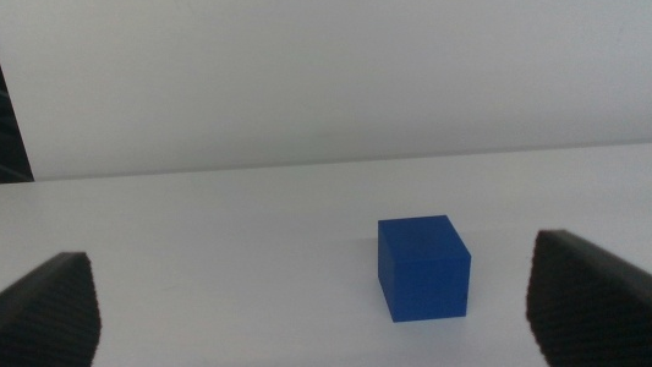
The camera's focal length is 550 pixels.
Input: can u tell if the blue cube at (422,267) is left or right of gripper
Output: Right
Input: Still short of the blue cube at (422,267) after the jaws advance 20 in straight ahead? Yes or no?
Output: No
